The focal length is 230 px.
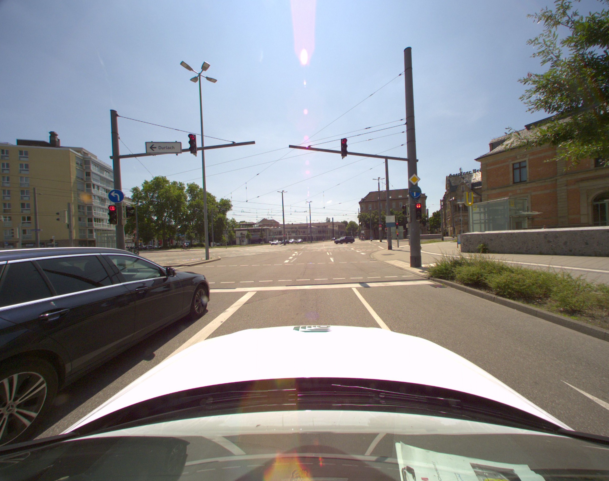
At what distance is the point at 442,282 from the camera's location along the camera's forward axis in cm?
749

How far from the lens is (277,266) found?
13207 millimetres

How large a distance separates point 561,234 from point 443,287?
10306 millimetres

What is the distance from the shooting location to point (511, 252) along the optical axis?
13.8m

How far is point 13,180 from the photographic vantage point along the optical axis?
4688 centimetres

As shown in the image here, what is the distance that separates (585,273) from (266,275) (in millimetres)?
10992

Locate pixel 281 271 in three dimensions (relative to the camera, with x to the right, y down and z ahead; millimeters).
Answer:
(-1359, 1562, 11263)

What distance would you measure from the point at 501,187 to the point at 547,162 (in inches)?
1160

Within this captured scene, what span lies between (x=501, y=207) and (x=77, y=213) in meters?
76.2

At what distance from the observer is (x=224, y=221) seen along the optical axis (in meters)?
76.3

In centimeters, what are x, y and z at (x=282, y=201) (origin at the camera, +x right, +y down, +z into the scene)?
(-675, -969, 5885)

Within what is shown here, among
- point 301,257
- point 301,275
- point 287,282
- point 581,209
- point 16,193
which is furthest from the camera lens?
point 16,193

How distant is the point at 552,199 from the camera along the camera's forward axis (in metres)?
24.3

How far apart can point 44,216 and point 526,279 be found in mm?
74748

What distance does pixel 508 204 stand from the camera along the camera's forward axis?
20.3 m

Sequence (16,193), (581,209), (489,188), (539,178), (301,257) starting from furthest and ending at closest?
(16,193)
(489,188)
(539,178)
(581,209)
(301,257)

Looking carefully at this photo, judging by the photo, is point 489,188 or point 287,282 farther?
point 489,188

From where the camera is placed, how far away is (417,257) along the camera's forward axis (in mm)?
15454

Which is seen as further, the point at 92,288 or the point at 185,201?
the point at 185,201

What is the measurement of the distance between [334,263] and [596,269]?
1057 centimetres

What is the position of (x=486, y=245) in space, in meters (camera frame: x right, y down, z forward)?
(11.74, 0.43, 15.06)

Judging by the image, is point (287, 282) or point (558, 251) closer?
point (287, 282)

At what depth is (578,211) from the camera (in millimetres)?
22256
